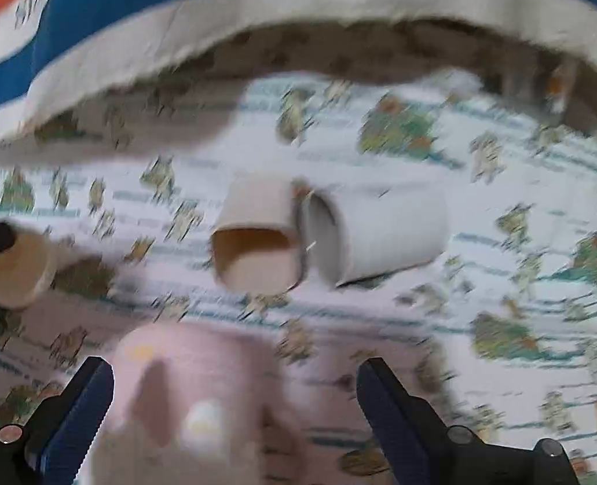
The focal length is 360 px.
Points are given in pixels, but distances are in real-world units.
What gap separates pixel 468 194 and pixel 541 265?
0.128 meters

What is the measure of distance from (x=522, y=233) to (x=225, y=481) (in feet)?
1.210

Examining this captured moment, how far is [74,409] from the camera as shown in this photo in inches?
2.67

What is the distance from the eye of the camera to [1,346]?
0.716 feet

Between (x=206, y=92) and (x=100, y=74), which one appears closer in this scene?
(x=100, y=74)

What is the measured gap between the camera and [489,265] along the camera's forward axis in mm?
350

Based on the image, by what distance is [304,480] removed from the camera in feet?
0.558

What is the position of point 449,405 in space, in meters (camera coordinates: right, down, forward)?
(0.110, 0.110, 0.215)

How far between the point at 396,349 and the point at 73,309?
27.5cm

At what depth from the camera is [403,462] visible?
0.229 feet

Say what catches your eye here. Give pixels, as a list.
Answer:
- pink cup (190,424)

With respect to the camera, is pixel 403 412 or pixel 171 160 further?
pixel 171 160

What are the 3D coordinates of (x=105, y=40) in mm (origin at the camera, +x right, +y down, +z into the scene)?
(-136, -156, 206)

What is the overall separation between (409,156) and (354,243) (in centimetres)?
12.9

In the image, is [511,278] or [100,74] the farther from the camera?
[511,278]

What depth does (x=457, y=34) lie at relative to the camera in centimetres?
39.1

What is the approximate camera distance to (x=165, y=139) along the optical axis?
13.77 inches

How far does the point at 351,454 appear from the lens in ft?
0.605
